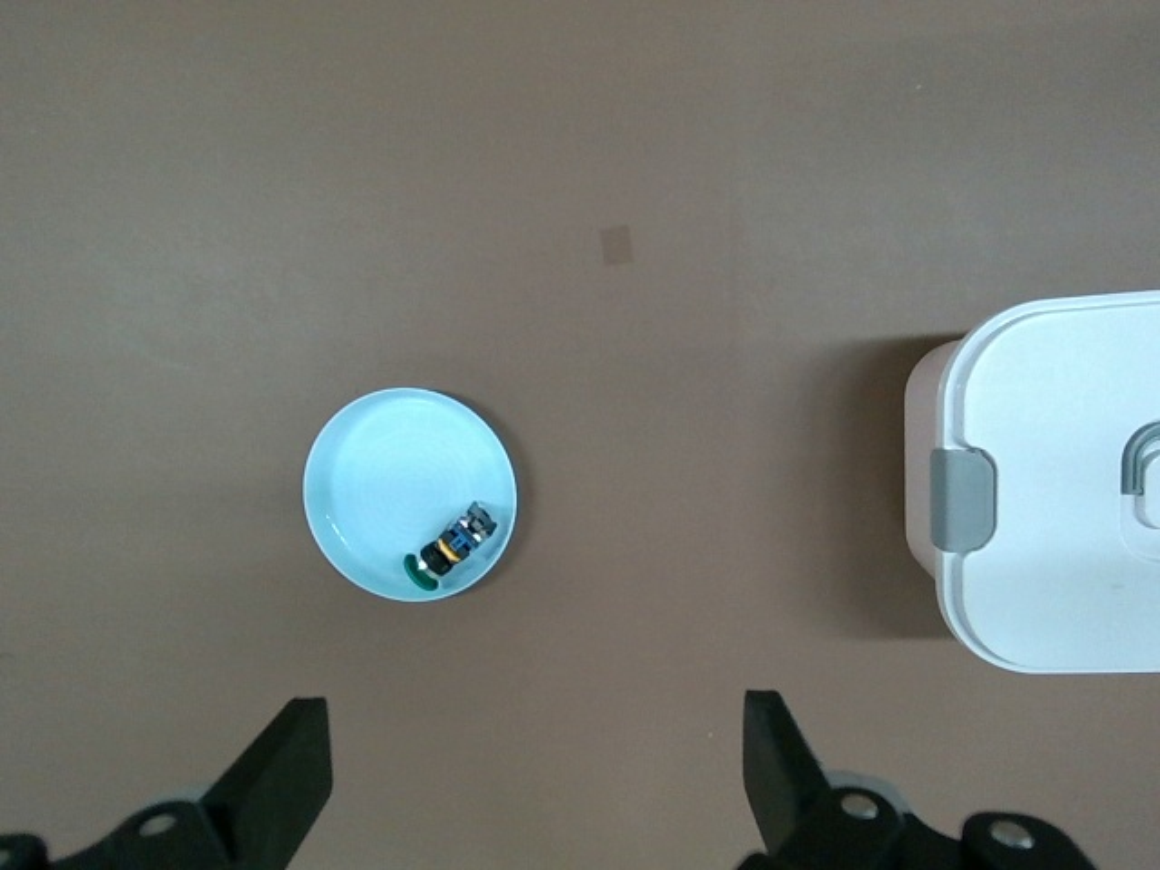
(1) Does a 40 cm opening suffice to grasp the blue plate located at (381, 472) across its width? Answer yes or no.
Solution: yes
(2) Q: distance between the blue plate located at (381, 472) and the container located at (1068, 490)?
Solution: roughly 50.9 cm
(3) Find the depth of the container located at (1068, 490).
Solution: roughly 42.8 cm
